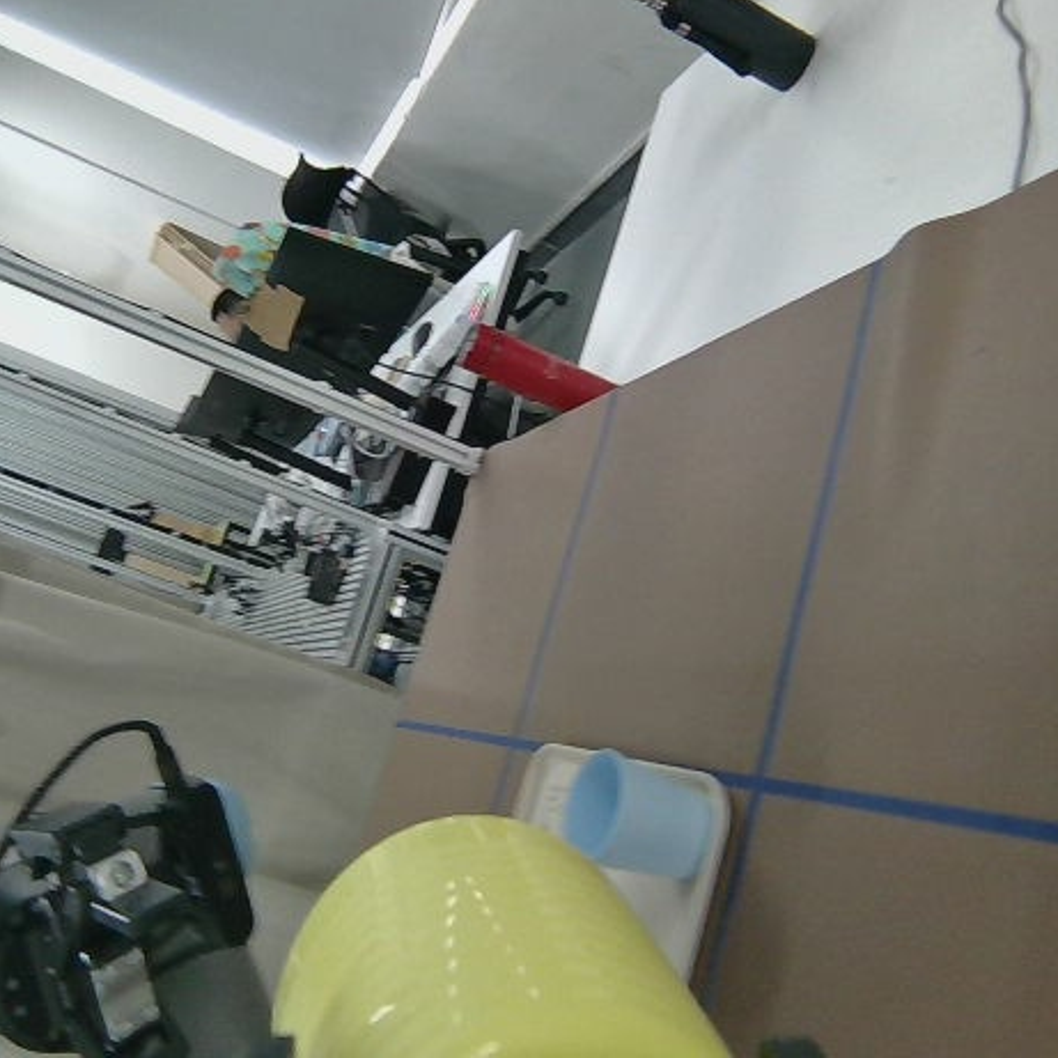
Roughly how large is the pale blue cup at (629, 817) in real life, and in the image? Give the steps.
Physical size ≈ 10.0 cm
Endpoints: (572, 791), (708, 853)
Size in the image = √((708 − 572)² + (853 − 791)²) = 149 px
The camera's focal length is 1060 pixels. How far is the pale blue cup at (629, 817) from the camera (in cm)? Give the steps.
Distance = focal length × physical size ÷ size in the image = 1060 × 10.0 ÷ 149 = 71.1 cm
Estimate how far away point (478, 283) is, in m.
2.394
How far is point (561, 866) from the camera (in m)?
0.176
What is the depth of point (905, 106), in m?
1.041
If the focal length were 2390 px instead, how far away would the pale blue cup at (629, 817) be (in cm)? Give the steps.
Distance = focal length × physical size ÷ size in the image = 2390 × 10.0 ÷ 149 = 160.4 cm
